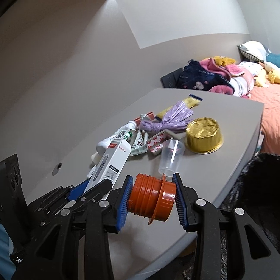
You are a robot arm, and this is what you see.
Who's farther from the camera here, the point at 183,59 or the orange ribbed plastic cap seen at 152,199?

The point at 183,59

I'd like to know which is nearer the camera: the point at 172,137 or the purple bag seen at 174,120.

The point at 172,137

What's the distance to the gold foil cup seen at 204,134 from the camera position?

0.220 m

